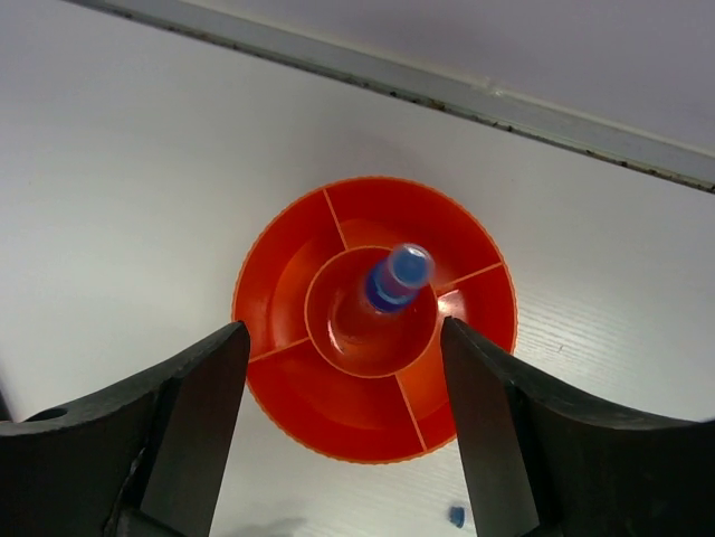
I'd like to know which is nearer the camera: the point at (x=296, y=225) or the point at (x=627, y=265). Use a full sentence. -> The nearer to the camera, of the point at (x=296, y=225) and the point at (x=627, y=265), is the point at (x=296, y=225).
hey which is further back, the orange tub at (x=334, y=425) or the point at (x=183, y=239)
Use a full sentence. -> As for the orange tub at (x=334, y=425) and the point at (x=183, y=239), the farther away is the point at (x=183, y=239).
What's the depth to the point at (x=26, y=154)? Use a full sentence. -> The point at (x=26, y=154) lies at roughly 0.359 m from the camera.
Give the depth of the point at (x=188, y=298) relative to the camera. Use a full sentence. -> The camera's distance to the point at (x=188, y=298) comes out to 0.333 m.
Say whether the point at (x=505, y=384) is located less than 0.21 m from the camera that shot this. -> yes
